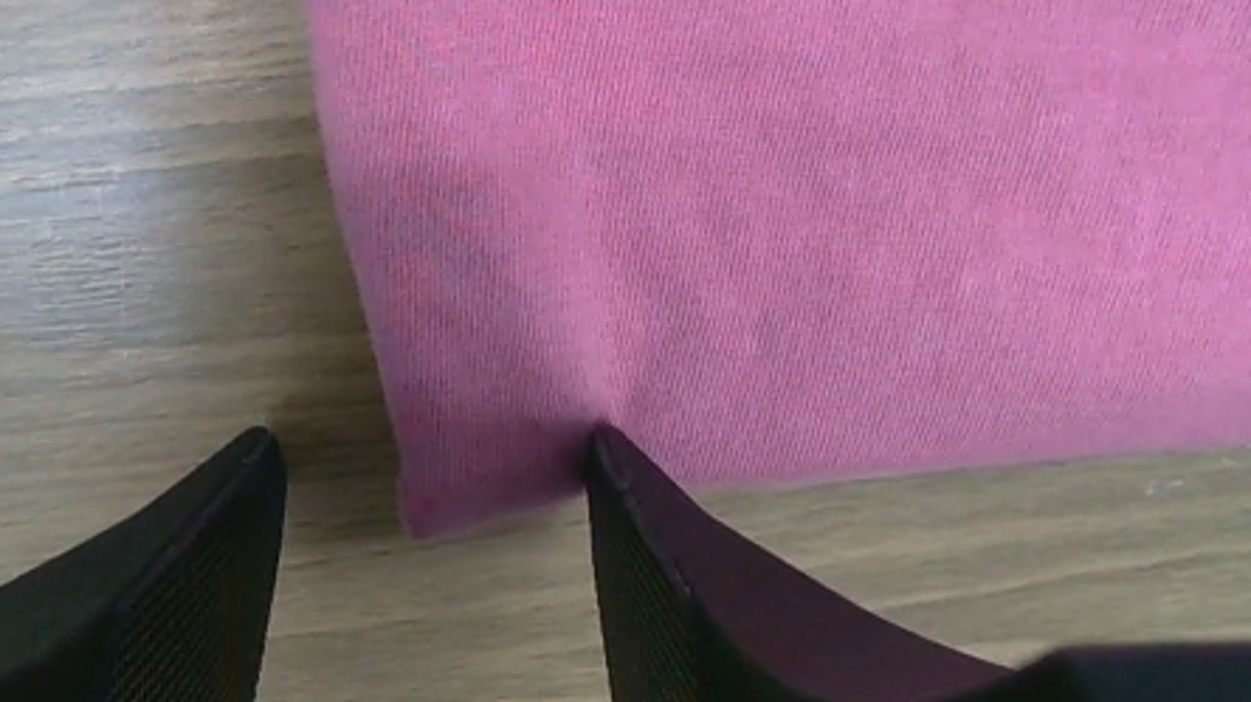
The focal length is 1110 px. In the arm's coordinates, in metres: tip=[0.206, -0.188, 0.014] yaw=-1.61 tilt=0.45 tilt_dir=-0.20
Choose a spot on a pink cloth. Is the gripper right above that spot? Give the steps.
Pink cloth: at (841, 23)
Where the gripper would land: (427, 447)
Gap right in the image ≈ 0.050 m
Gap up in the image ≈ 0.056 m
Image right, in the arm's axes = (cos(yaw), sin(yaw)) = (cos(-1.61), sin(-1.61)) = (-0.039, -0.999)
Image up, in the arm's axes = (-sin(yaw), cos(yaw)) = (0.999, -0.039)
Move = gap right × image right + gap up × image up = 0.050 × (-0.039, -0.999) + 0.056 × (0.999, -0.039) = (0.054, -0.052) m
New position = tip + move = (0.206, -0.188) + (0.054, -0.052) = (0.260, -0.240) m
Length of the move = √(0.054² + (-0.052)²) = 0.075 m
Lined up (within 0.02 m)? 0.075 ≥ 0.02, so no
